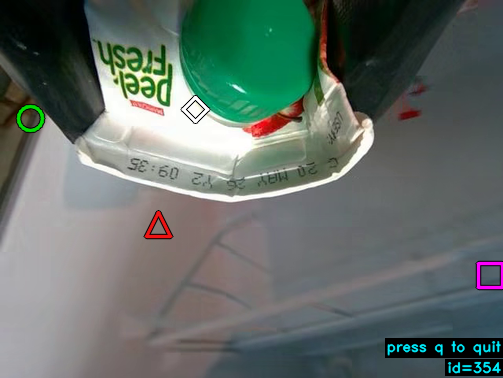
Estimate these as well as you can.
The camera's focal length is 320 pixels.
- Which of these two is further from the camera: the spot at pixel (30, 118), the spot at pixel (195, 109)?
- the spot at pixel (30, 118)
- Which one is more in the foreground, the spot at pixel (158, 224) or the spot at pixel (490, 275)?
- the spot at pixel (490, 275)
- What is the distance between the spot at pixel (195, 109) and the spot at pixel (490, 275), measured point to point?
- 0.242 m
